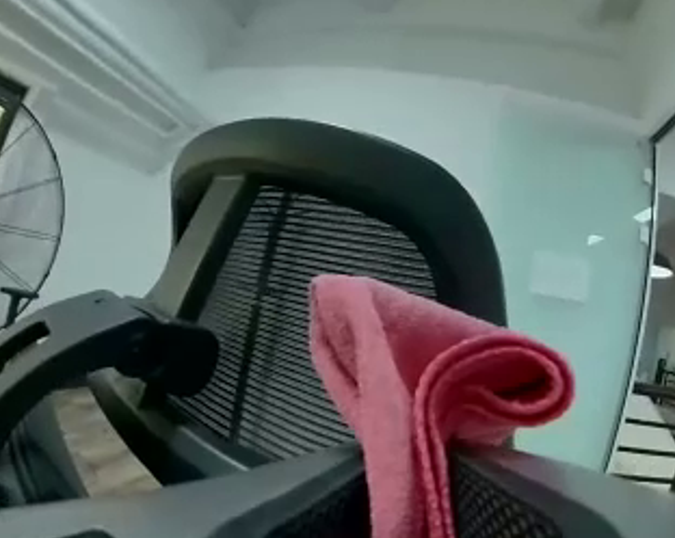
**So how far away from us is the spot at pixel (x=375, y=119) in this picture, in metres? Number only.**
1.83

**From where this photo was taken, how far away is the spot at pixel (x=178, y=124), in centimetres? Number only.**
241

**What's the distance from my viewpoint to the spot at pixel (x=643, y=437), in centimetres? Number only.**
124

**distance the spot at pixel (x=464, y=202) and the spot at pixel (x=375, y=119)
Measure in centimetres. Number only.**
190

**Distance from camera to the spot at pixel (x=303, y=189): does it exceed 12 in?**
No.

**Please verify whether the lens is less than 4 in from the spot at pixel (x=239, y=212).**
No.

